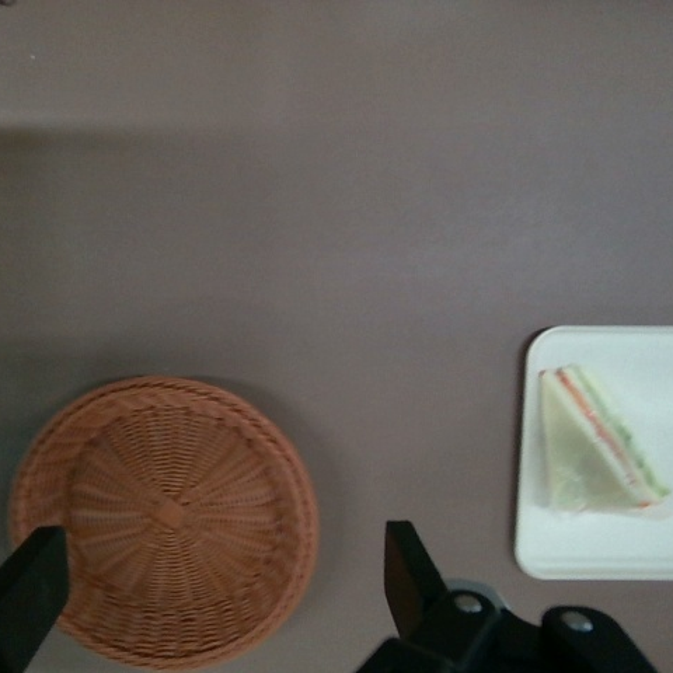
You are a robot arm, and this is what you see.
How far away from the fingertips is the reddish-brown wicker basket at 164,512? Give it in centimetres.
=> 43 centimetres
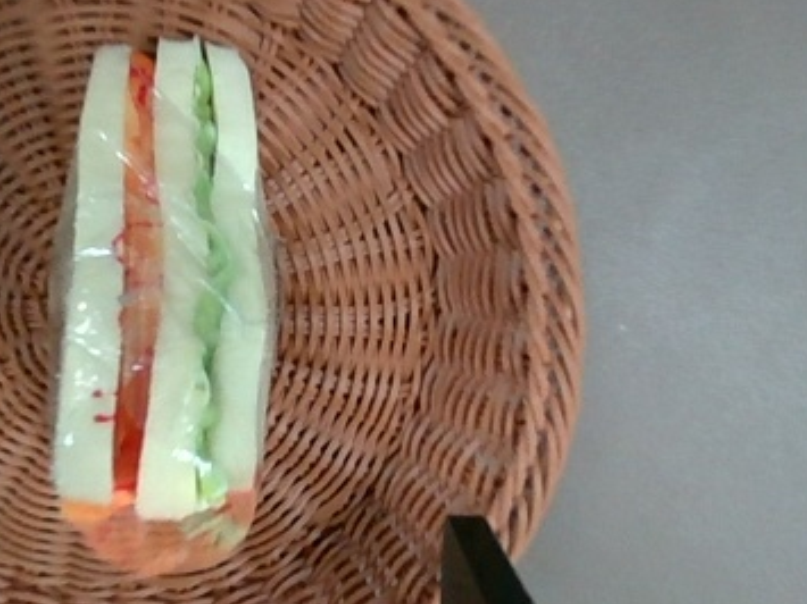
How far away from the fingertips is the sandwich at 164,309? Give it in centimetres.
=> 7 centimetres
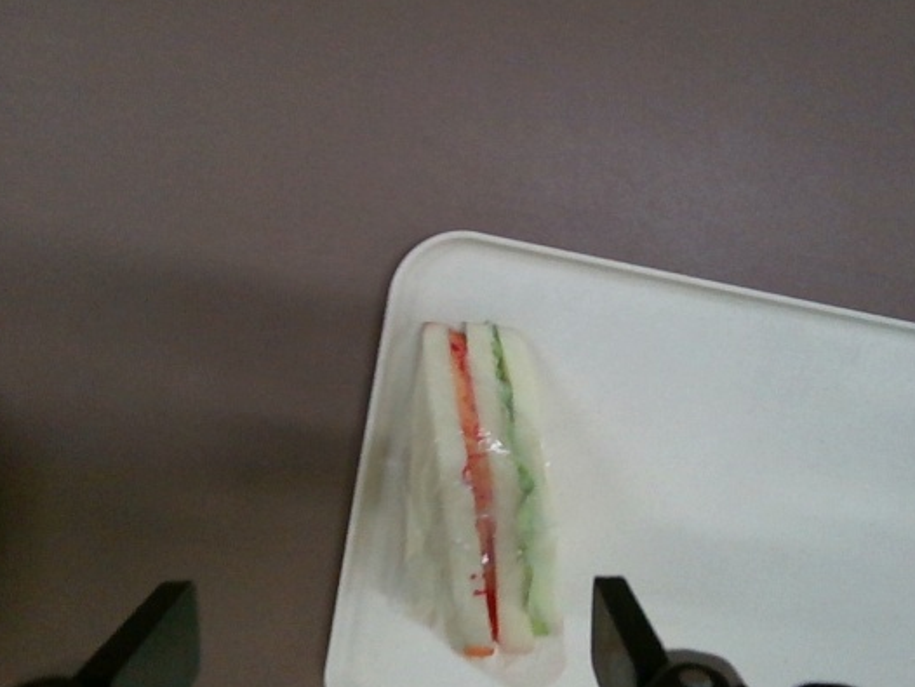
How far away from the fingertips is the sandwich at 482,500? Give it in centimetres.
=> 14 centimetres
